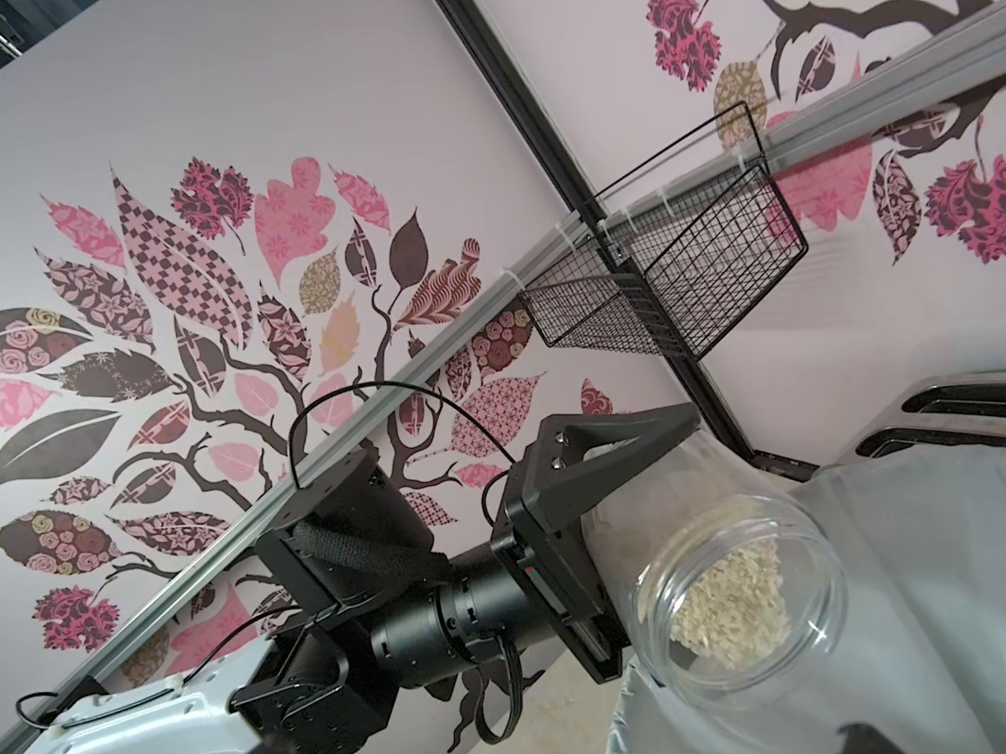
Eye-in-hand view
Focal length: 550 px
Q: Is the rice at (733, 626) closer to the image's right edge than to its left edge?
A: yes
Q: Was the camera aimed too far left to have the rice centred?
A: yes
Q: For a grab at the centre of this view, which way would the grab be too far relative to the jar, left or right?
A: left
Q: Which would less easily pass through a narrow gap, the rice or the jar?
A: the jar
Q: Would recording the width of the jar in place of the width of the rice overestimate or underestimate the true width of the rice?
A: overestimate
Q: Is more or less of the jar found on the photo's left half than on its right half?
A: less
